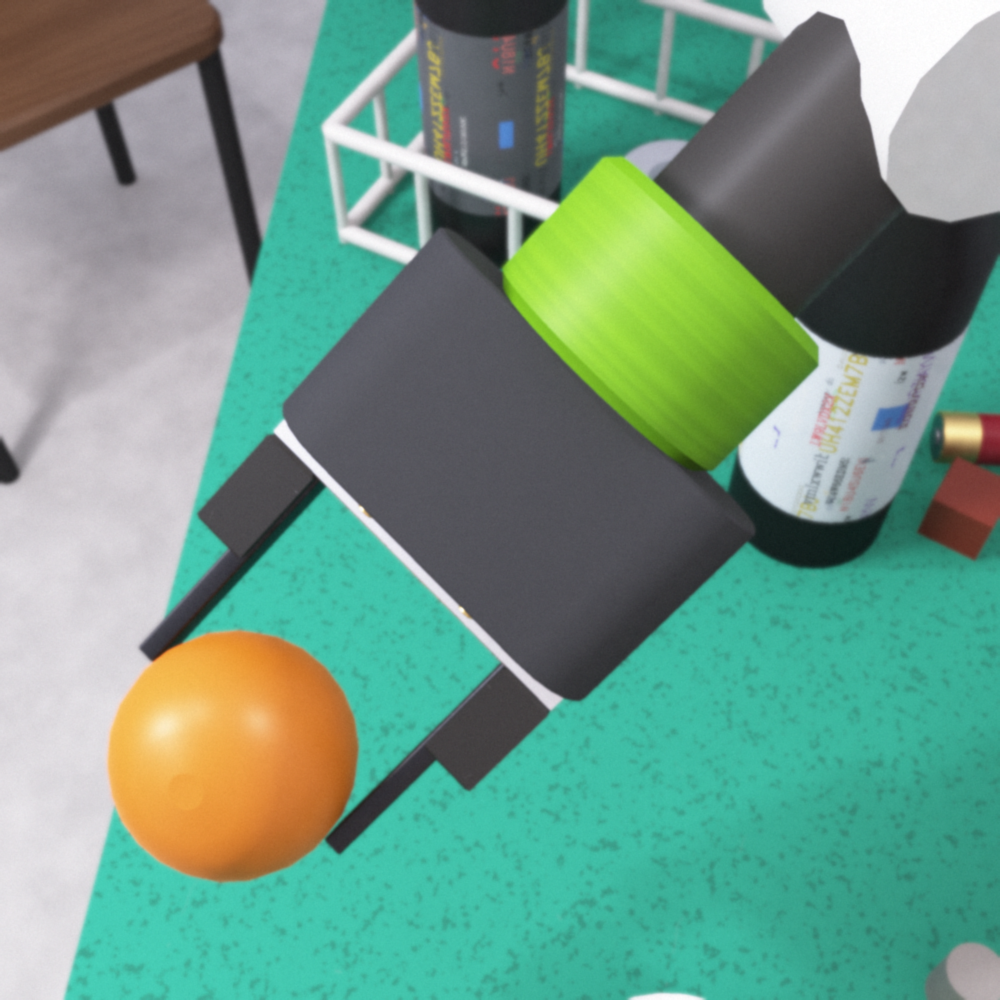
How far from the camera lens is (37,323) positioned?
1689 millimetres

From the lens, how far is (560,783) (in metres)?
0.54

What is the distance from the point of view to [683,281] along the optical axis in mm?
265

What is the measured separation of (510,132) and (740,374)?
402 mm

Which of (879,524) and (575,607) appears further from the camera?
(879,524)

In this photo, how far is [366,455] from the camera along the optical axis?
29.7 cm

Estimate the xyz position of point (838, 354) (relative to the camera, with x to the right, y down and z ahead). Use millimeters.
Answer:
(129, -56, 484)

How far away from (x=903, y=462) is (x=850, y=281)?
4.78 inches

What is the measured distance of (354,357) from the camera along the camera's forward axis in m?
0.30

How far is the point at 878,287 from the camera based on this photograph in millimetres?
450

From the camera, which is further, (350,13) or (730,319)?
(350,13)

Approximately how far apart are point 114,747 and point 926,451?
459 millimetres

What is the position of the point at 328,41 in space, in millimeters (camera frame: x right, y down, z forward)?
(-114, -303, 838)

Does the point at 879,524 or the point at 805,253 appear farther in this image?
the point at 879,524

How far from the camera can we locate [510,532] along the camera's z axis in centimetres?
29.2

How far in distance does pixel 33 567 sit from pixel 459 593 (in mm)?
1289

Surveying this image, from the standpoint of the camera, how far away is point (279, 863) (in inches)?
12.40
